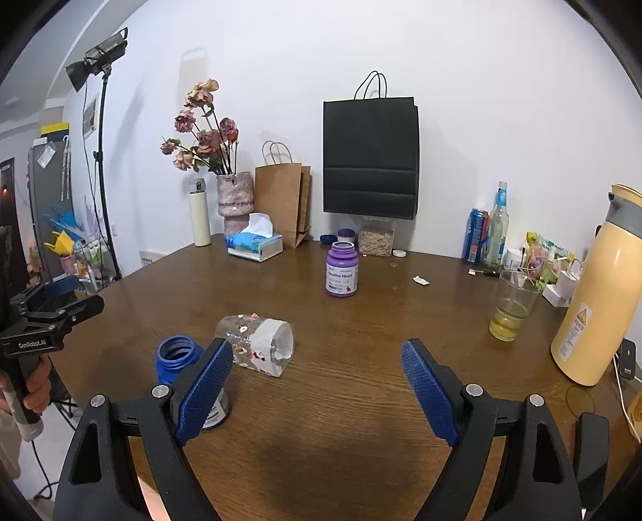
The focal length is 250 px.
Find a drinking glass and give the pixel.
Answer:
(512, 305)

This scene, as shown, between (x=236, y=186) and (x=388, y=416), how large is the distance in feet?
2.53

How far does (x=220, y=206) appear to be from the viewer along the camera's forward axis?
2.594 feet

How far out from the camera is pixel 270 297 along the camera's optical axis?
482mm

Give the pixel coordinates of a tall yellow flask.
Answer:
(598,289)

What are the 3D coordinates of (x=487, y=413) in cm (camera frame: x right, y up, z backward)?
(5.4, -4.5, -5.4)

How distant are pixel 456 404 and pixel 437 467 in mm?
196

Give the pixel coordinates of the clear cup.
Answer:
(257, 345)

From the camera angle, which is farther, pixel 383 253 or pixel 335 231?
pixel 335 231

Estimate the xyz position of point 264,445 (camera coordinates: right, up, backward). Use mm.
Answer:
(-53, -177, -201)

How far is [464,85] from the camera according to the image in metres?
0.48

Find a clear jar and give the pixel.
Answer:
[376, 239]

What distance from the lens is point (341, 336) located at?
0.37m

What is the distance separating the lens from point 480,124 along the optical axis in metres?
0.52

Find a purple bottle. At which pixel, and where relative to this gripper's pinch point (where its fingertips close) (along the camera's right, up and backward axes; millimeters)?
(342,271), offset (46, 38, -333)

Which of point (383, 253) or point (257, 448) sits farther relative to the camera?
point (383, 253)

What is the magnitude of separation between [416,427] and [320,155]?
2.478 feet

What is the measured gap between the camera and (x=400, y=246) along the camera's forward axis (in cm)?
76.5

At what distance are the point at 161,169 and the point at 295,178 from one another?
2.590 ft

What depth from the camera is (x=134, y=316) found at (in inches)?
15.52

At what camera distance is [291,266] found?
63.3cm

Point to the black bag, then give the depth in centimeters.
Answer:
(371,158), 57.2 centimeters

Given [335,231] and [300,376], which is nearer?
[300,376]
